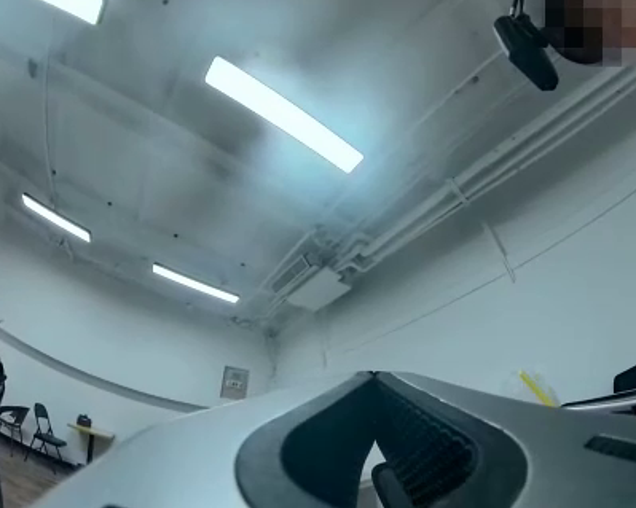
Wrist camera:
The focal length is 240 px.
Q1. Say the depth of the spot at pixel x=373, y=86. I need it in meters. Number only.
A1. 2.00

Q2. Say the depth of the spot at pixel x=314, y=306. I need it in meters. Number only.
A2. 3.63

Q3. Say the depth of the spot at pixel x=474, y=231. I need it in meters. Number only.
A3. 2.04

Q4. Say the depth of the spot at pixel x=177, y=343. I need it in meters. Number only.
A4. 4.13

Q5. Say the depth of the spot at pixel x=361, y=179. I need it in meters. Number only.
A5. 2.02

Q6. Say the depth of the spot at pixel x=376, y=201. I need it in meters. Number only.
A6. 2.99

Q7. What's the distance from my viewpoint to the spot at pixel x=432, y=285? I need it in meters. Number only.
A7. 2.27

Q8. I'm wondering how far the spot at pixel x=376, y=201 is from the spot at pixel x=474, y=231. I need it in meters. Number only.
A8. 1.32

